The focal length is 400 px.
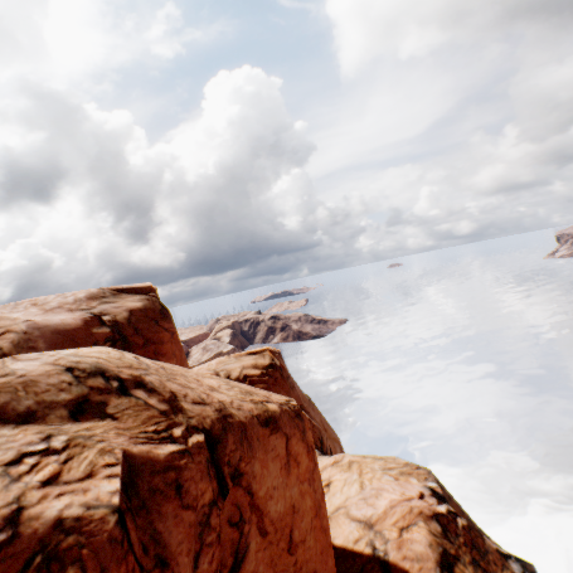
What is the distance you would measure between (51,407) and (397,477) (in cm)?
1789

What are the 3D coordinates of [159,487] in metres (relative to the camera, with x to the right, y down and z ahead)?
(-2.90, 4.49, 9.37)

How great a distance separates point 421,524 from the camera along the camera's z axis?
61.1 feet

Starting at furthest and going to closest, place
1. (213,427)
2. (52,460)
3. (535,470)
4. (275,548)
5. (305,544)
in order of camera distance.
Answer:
(535,470), (305,544), (275,548), (213,427), (52,460)

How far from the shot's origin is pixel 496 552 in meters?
18.8

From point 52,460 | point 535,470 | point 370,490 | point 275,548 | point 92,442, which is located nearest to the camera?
point 52,460

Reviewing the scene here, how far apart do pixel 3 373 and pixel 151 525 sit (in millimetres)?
5749

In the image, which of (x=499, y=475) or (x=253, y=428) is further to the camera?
(x=499, y=475)

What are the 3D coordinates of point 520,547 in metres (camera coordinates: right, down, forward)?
(19.52, 21.73, 37.39)

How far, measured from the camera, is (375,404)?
73.0 meters

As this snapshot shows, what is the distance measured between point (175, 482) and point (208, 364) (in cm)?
2992

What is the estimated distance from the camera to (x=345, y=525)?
783 inches

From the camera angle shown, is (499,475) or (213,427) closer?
(213,427)

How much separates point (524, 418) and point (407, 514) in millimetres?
47800

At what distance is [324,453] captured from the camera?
33.7 metres

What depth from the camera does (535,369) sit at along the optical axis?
73.8 metres

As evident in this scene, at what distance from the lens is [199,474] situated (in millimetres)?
10233

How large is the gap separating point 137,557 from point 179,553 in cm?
116

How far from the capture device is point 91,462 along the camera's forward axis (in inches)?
340

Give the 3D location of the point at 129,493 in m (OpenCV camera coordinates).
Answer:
(-3.34, 4.30, 8.72)

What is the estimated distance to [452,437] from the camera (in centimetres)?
5712

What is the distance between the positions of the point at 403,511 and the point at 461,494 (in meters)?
31.4

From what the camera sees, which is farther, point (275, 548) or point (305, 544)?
point (305, 544)
